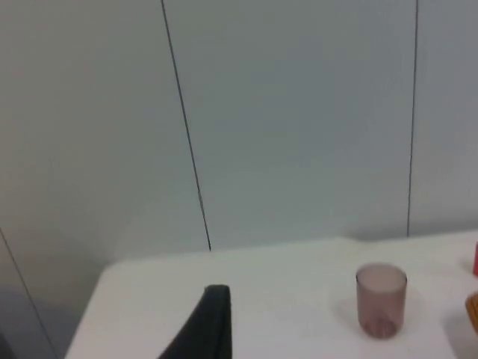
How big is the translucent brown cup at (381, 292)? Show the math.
Actual size: about 10.7 cm
Endpoints: (381, 263), (381, 338)
Size in the image = 338 - 263 = 75 px
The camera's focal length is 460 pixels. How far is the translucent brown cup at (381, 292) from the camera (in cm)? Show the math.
Depth = focal length * actual size / size in the image = 460 * 10.7 / 75 = 65.6 cm
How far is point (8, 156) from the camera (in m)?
0.834
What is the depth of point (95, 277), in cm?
96.7
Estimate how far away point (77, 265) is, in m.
0.953
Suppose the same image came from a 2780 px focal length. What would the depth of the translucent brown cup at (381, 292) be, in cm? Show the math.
Depth = focal length * actual size / size in the image = 2780 * 10.7 / 75 = 396.6 cm
